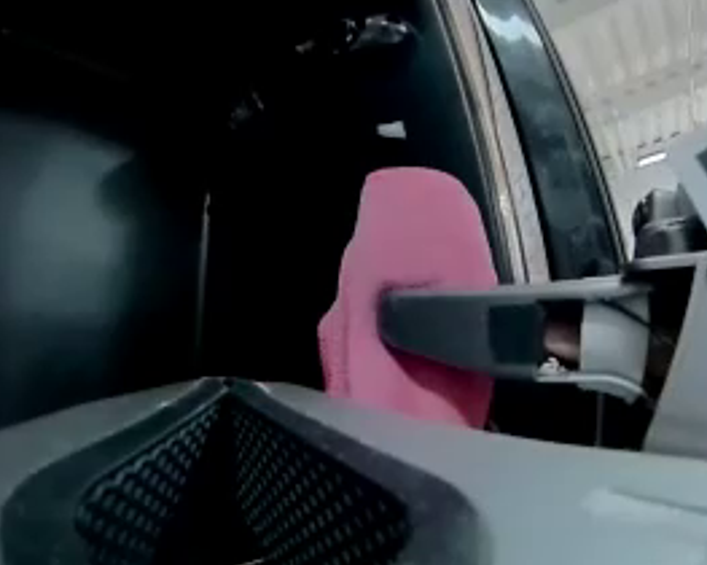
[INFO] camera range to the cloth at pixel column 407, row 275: 192 mm.
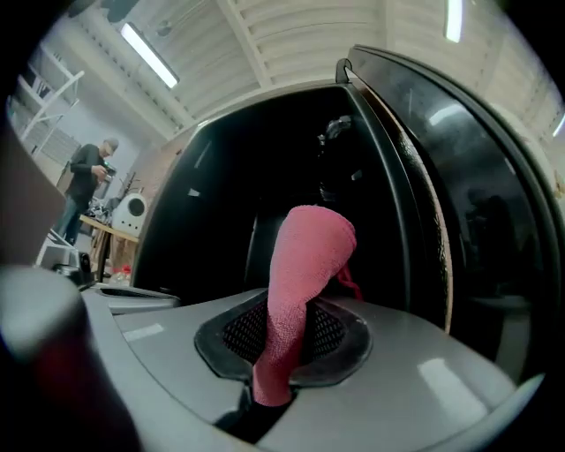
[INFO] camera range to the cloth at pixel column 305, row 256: 88 mm.
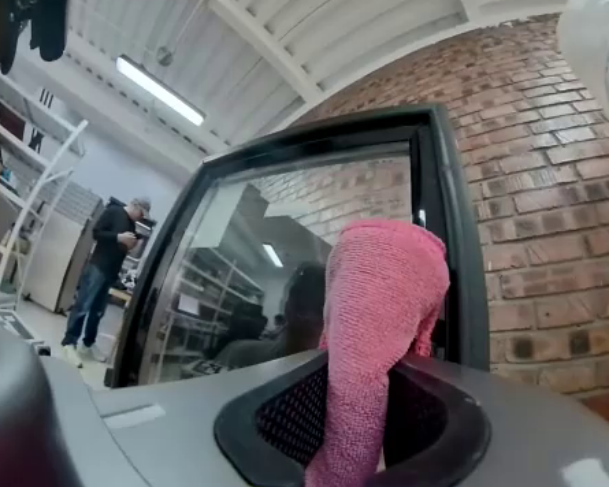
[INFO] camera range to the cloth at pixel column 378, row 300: 79 mm.
